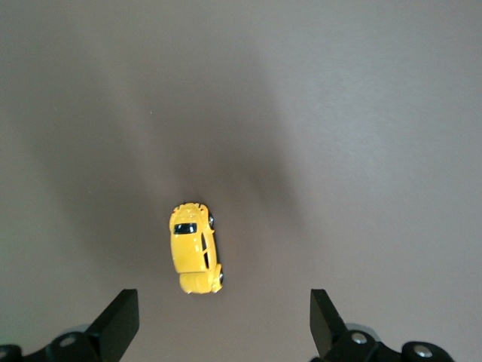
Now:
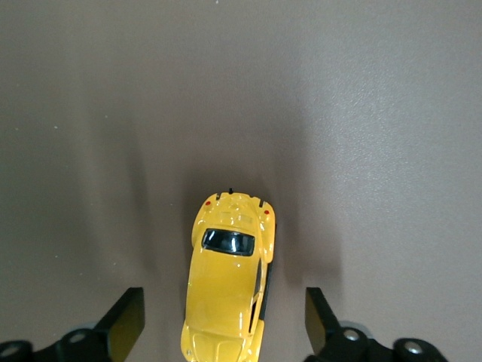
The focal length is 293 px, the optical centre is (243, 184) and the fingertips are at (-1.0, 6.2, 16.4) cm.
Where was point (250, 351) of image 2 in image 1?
[214, 280]
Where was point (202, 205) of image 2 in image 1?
[172, 213]
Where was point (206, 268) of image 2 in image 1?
[178, 243]
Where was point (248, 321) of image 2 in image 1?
[203, 262]
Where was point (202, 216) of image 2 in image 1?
[172, 219]
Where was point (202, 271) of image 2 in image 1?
[178, 247]
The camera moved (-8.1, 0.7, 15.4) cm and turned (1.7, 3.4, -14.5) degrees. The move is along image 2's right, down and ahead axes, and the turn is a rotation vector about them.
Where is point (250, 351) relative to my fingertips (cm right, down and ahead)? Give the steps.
Match in image 1: (214, 280)
Lens distortion: small
Corrected for the turn = (214, 280) rotated by (-1.7, -3.4, 14.5) degrees = (171, 278)
Disparity in x = 171 - 250 = -79 px
Pixels from centre = 171 - 243 = -72 px
Depth = (focal length × move right - pixels from centre × move ahead) / disparity = (293 × (-8.1) - (-72) × 15.4) / (-79) = (-2373.3 - (-1108.8)) / (-79) = -1264.5 / (-79) = 16.0 cm
Right of the camera = (x - centre x) × depth / focal length = (250 - 243) × 16.0 / 293 = 0.4 cm
Down from the camera = (y - centre y) × depth / focal length = (351 - 184) × 16.0 / 293 = 9.1 cm
From the fingertips = (right, down, depth) - fingertips = (0.4, 9.1, 16.0) - (-1.0, 6.2, 16.4) = (1.4, 2.9, -0.4) cm
Between the fingers? no
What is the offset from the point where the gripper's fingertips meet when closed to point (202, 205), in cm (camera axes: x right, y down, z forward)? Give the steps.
Match in image 1: (172, 213)
Lens distortion: small
Corrected for the turn = (172, 213) rotated by (-1.7, -3.4, 14.5) degrees = (147, 201)
Disparity in x = 147 - 202 = -55 px
Pixels from centre = 147 - 243 = -96 px
Depth = (focal length × move right - pixels from centre × move ahead) / disparity = (293 × (-8.1) - (-96) × 15.4) / (-55) = (-2373.3 - (-1478.4)) / (-55) = -894.9 / (-55) = 16.3 cm
Right of the camera = (x - centre x) × depth / focal length = (202 - 243) × 16.3 / 293 = -2.3 cm
Down from the camera = (y - centre y) × depth / focal length = (205 - 184) × 16.3 / 293 = 1.2 cm
From the fingertips = (right, down, depth) - fingertips = (-2.3, 1.2, 16.3) - (-1.0, 6.2, 16.4) = (-1.3, -5.0, -0.1) cm
Between the fingers? no
